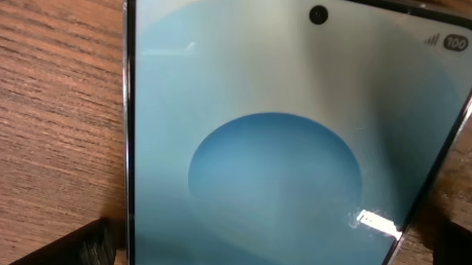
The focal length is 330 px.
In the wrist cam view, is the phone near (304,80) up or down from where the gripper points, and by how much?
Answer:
4.8 cm up.
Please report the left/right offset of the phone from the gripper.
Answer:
0.7 cm right.
